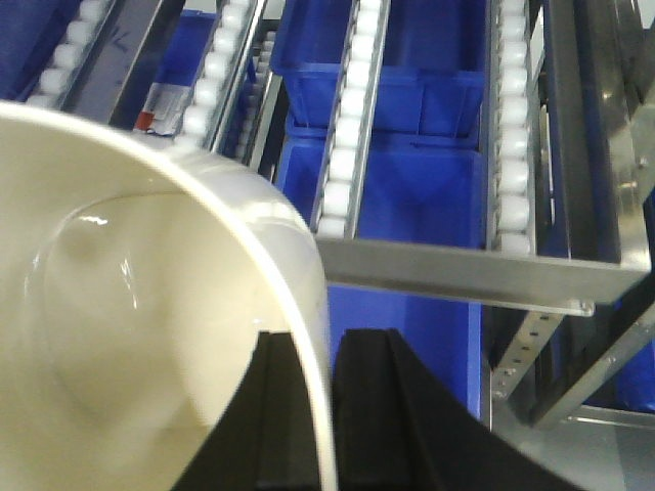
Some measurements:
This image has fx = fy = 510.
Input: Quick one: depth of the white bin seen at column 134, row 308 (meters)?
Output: 0.181
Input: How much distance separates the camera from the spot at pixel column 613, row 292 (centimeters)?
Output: 41.1
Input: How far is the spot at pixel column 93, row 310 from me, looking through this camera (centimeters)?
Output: 17.6
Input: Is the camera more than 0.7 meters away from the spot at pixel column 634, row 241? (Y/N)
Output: N
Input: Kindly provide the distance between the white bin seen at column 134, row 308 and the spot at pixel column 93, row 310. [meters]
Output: 0.013
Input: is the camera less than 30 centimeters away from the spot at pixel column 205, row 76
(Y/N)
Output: N
